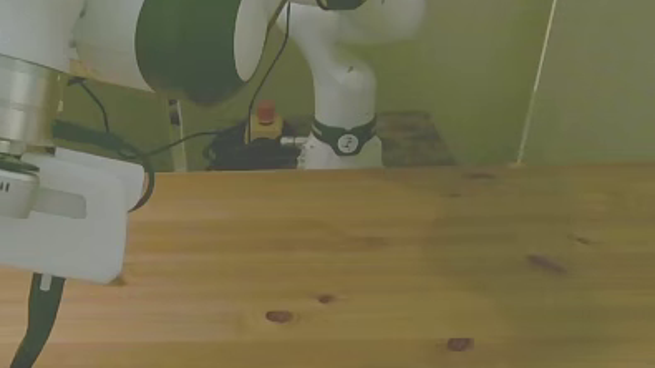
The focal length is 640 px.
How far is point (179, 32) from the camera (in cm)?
39.0
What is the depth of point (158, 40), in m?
0.399
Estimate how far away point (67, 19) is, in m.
0.385
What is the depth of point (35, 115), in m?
0.375
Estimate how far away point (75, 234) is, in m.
0.400
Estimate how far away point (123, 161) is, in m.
0.413
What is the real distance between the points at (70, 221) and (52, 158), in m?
0.040
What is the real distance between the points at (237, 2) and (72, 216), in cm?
16.8
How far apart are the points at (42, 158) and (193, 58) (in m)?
0.110
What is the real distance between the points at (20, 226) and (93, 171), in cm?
5.5
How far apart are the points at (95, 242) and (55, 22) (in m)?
0.134
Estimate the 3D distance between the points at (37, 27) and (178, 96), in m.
0.101
